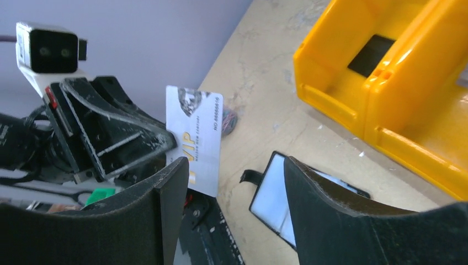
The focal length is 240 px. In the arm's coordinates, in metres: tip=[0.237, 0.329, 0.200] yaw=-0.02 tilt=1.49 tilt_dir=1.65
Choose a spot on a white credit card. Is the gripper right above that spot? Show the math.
White credit card: at (193, 106)
Where the gripper would land: (364, 210)
Error right in the picture ≈ -0.029 m
Error up in the picture ≈ 0.050 m
Picture right, in the arm's axes = (cos(yaw), sin(yaw)) = (cos(-0.02), sin(-0.02)) = (1.000, -0.020)
Picture up, in the arm's axes = (-sin(yaw), cos(yaw)) = (0.020, 1.000)
Move = error right · picture right + error up · picture up = -0.029 · (1.000, -0.020) + 0.050 · (0.020, 1.000) = (-0.028, 0.051) m
Goal = tip + move = (0.237, 0.329) + (-0.028, 0.051) = (0.209, 0.380) m
Length of the move = √((-0.028)² + 0.051²) = 0.058 m
Lined up (within 0.02 m)? 0.058 ≥ 0.02, so no
